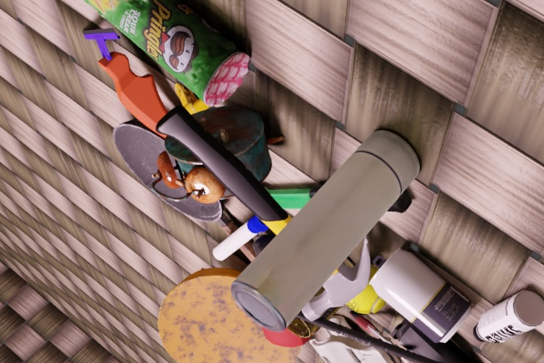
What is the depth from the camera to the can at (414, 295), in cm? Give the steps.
Edges: (381, 264), (458, 328)
Actual span across the line of sight: about 11.9 cm
Apparent span = sqrt((458 - 381)^2 + (328 - 264)^2) = 100 px
Focal length: about 760 px
Depth = focal length * actual span / apparent span = 760 * 11.9 / 100 = 90.4 cm
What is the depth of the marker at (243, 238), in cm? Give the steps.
Edges: (213, 257), (263, 222)
Actual span across the line of sight: about 9.2 cm
Apparent span = sqrt((263 - 213)^2 + (257 - 222)^2) = 61 px
Depth = focal length * actual span / apparent span = 760 * 9.2 / 61 = 114.6 cm
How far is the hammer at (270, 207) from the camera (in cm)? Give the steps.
Edges: (164, 116), (340, 265)
Actual span across the line of sight: about 26.5 cm
Apparent span = sqrt((340 - 164)^2 + (265 - 116)^2) = 231 px
Depth = focal length * actual span / apparent span = 760 * 26.5 / 231 = 87.2 cm
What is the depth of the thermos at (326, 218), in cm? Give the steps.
Edges: (408, 144), (249, 315)
Actual span across the line of sight: about 22.9 cm
Apparent span = sqrt((408 - 249)^2 + (315 - 144)^2) = 233 px
Depth = focal length * actual span / apparent span = 760 * 22.9 / 233 = 74.7 cm
